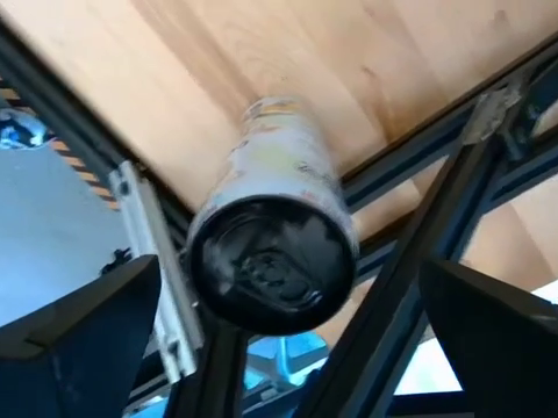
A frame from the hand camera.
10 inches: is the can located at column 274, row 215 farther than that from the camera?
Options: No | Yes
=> No
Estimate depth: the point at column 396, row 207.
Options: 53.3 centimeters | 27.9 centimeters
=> 27.9 centimeters
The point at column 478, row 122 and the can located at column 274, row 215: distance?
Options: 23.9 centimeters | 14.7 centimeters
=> 14.7 centimeters
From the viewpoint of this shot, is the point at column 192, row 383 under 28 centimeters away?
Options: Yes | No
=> Yes
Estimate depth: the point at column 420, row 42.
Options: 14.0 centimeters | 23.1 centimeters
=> 23.1 centimeters
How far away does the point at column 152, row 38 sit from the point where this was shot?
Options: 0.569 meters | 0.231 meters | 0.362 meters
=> 0.231 meters
